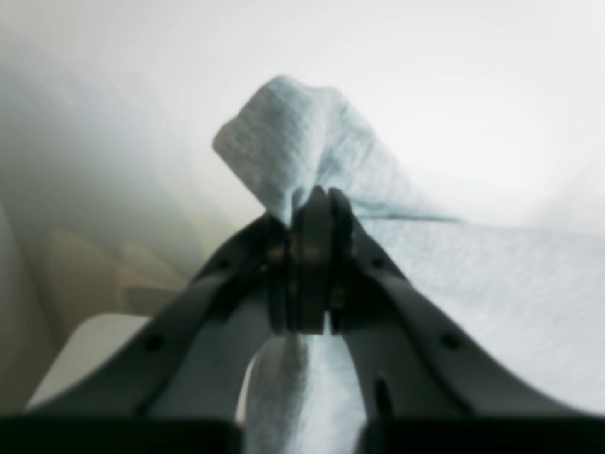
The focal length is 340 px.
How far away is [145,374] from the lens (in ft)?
0.182

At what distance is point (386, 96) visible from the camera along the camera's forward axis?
38.6cm

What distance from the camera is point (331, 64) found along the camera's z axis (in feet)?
1.229

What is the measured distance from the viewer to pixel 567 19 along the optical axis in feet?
1.104

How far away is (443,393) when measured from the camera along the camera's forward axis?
0.172ft
